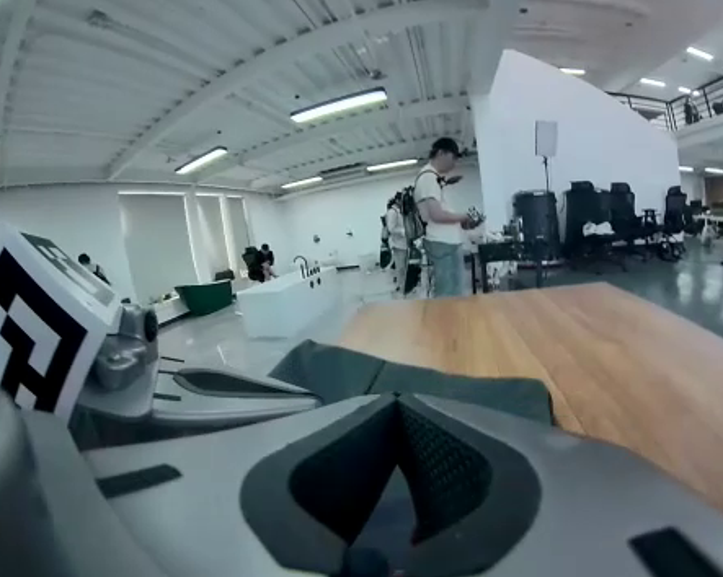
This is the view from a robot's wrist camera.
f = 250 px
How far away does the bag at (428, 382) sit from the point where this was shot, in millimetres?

341 millimetres

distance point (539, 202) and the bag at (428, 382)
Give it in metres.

3.512 metres

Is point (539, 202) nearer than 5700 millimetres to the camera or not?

yep

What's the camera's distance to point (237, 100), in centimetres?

253.5 centimetres

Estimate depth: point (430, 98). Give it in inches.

121.7 inches

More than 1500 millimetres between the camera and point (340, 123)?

yep

